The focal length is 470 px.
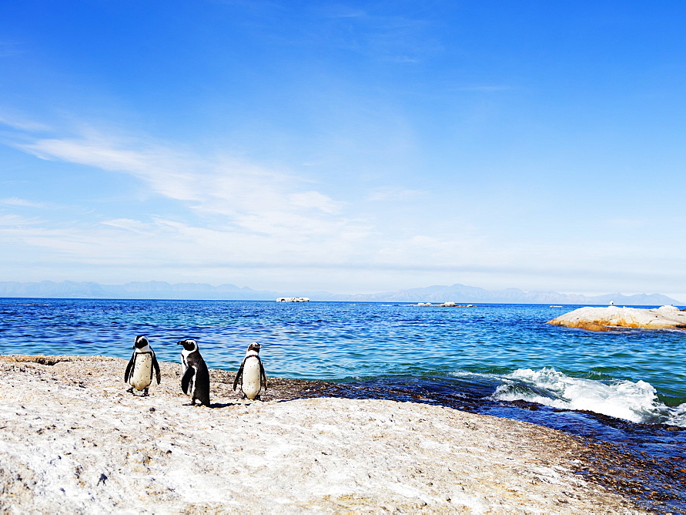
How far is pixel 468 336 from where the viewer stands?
30.1m

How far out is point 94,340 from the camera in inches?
949

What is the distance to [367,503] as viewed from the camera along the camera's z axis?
4.75 metres

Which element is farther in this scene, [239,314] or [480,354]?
[239,314]

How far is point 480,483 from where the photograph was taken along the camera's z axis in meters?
5.47

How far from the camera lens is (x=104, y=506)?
4256mm

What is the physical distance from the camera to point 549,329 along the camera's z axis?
34.7 meters

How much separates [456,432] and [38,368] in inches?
403

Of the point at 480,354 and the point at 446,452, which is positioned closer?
the point at 446,452

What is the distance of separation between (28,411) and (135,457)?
2255 millimetres

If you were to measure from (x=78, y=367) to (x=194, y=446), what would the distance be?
886 centimetres

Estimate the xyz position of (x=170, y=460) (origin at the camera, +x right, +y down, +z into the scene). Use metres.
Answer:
(-1.92, 2.27, 5.32)

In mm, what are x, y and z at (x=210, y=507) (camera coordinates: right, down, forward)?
(-1227, 2326, 4412)

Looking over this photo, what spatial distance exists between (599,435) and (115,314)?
5514 centimetres

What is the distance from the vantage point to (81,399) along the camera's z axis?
7.94 meters

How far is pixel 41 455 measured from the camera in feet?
16.2

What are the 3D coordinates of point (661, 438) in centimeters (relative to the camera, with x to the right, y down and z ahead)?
(581, 330, 840)

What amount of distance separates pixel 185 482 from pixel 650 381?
1466cm

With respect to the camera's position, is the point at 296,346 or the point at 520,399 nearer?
the point at 520,399

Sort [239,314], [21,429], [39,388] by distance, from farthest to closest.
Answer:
1. [239,314]
2. [39,388]
3. [21,429]

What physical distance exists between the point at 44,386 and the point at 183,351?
259 cm

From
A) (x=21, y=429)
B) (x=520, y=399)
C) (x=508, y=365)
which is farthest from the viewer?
(x=508, y=365)

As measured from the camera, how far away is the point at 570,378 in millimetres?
14726
